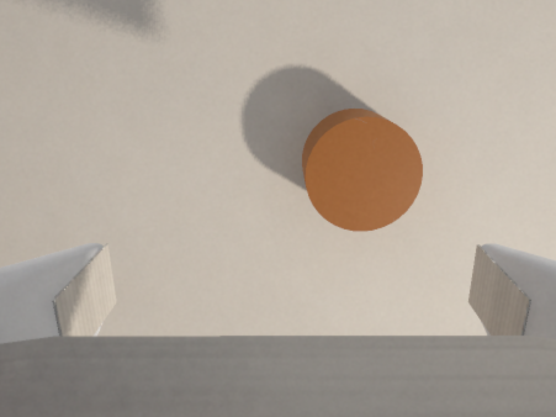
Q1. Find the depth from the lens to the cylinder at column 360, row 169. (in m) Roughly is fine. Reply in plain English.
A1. The depth of the cylinder at column 360, row 169 is 0.18 m.

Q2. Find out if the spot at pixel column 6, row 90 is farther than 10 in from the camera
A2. nope

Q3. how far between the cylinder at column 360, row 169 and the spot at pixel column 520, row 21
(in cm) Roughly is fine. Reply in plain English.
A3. The estimated distance from the spot at pixel column 520, row 21 to the cylinder at column 360, row 169 is 10 cm.

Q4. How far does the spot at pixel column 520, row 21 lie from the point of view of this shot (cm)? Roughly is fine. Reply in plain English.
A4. Looking through the camera, the spot at pixel column 520, row 21 is about 19 cm away.

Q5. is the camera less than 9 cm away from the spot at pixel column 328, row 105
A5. nope

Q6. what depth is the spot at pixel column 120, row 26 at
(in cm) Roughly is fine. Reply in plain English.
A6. From the lens, the spot at pixel column 120, row 26 is about 20 cm away.

